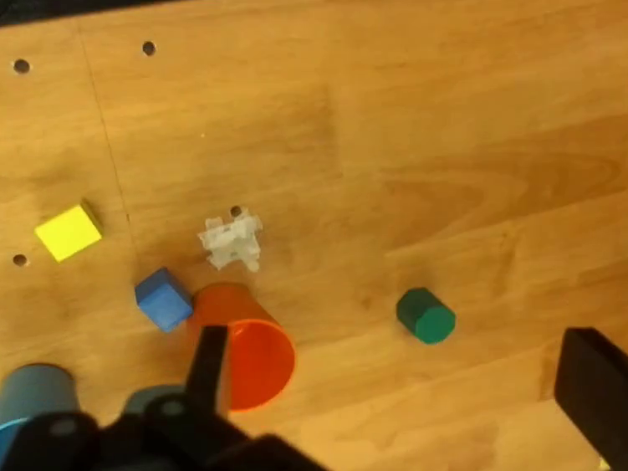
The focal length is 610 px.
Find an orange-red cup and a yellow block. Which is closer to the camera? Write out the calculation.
Orange-red cup: at (224, 302), depth ≈ 45.0 cm
Yellow block: at (68, 232), depth ≈ 40.8 cm
Depths: 40.8 < 45.0
Closer to the camera: yellow block
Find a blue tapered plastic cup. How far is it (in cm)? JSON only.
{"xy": [38, 391], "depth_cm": 43.4}
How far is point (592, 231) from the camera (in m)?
0.582
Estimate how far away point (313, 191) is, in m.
0.480
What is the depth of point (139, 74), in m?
0.407
